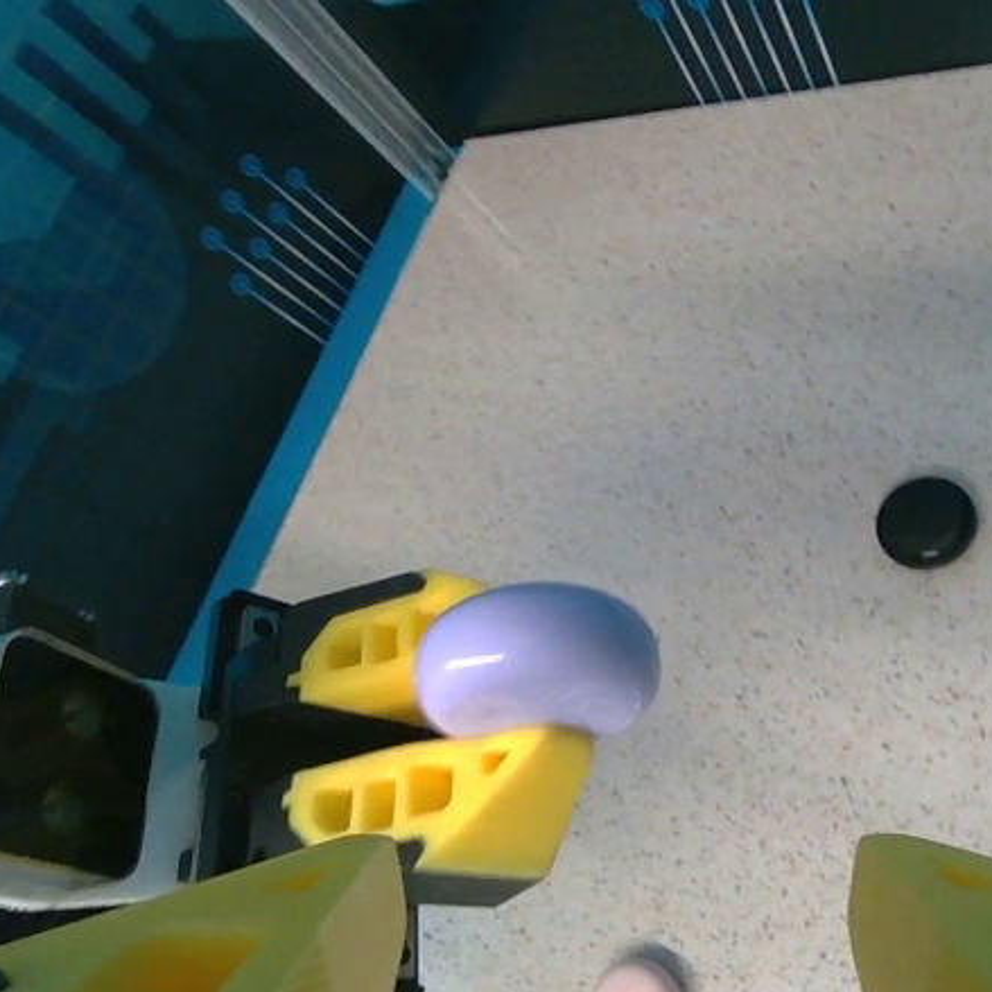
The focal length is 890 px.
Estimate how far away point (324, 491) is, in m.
0.738
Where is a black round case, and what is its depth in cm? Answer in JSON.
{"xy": [925, 520], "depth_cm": 43.9}
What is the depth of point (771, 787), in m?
0.447
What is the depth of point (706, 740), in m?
0.476
